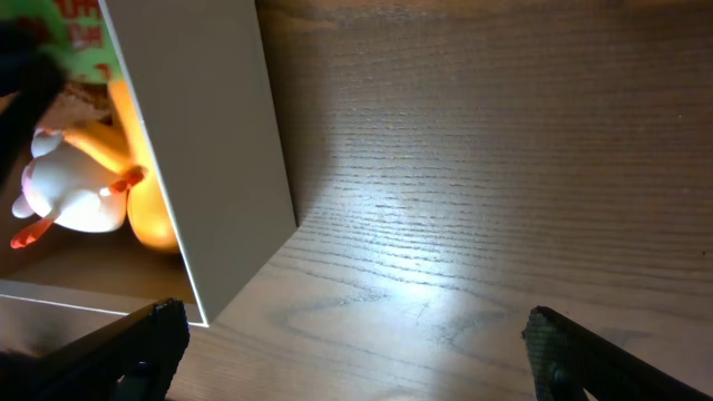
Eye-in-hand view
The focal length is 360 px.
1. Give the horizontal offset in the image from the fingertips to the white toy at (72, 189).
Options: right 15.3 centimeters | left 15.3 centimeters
left 15.3 centimeters
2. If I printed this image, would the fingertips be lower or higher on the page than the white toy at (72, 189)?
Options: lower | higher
lower
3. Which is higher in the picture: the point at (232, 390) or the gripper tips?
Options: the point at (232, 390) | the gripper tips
the gripper tips
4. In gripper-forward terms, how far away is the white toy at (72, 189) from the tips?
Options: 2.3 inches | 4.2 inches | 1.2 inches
4.2 inches
